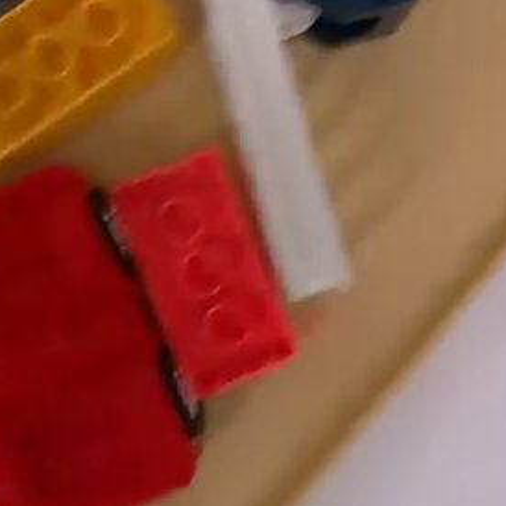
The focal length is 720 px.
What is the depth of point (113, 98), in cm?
20.6
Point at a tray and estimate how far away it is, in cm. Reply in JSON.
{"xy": [473, 132], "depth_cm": 21.1}
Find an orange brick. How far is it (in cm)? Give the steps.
Position in the image: (58, 56)
Opposite edges: (17, 7), (93, 115)
Size in pixels = sqrt((93 - 17)^2 + (115 - 7)^2) = 132 px
True size: about 3.4 cm
Distance = focal length * true size / size in pixels = 720 * 3.4 / 132 = 18.5 cm
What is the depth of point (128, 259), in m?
0.199
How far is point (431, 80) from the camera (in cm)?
21.2
